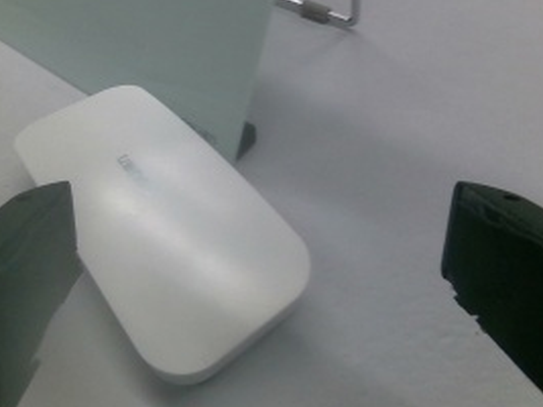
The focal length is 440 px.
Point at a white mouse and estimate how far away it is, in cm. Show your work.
Location: (194, 253)
Endpoints: (91, 273), (229, 163)
Apparent size = sqrt((229 - 91)^2 + (273 - 163)^2) = 176 px
Real size: about 6.2 cm
Distance = focal length * real size / apparent size = 440 * 6.2 / 176 = 15.5 cm
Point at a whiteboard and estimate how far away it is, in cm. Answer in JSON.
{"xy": [131, 5], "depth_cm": 19.9}
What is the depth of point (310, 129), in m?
0.22
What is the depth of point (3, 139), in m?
0.22
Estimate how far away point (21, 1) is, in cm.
25.4
